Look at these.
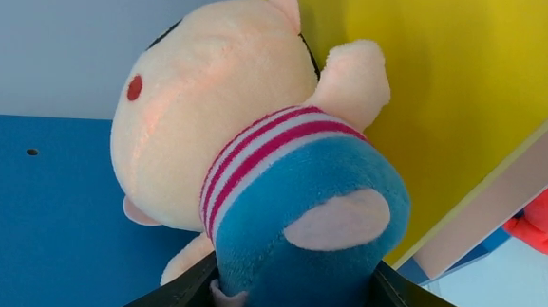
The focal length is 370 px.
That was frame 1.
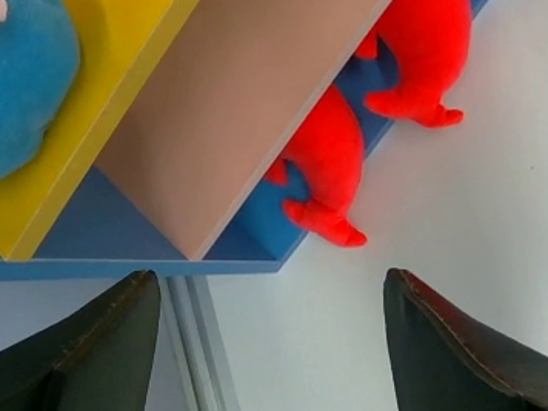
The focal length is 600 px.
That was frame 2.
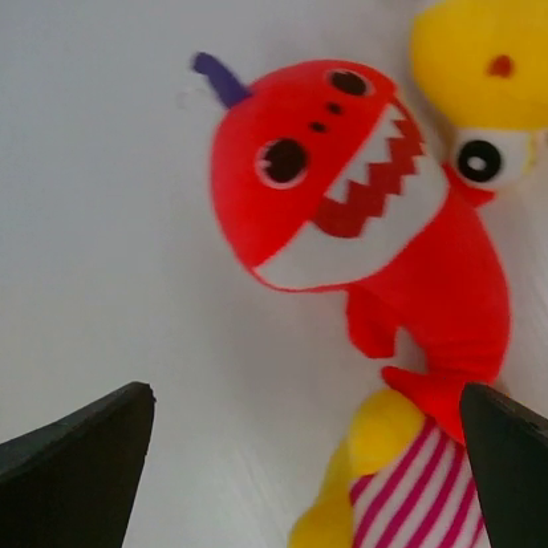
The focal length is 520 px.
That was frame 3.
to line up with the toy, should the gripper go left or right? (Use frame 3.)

right

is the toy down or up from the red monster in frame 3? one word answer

down

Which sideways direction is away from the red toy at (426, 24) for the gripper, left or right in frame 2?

left

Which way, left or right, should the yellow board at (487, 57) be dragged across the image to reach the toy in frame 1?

left

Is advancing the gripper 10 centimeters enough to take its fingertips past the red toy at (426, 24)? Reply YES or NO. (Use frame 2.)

NO

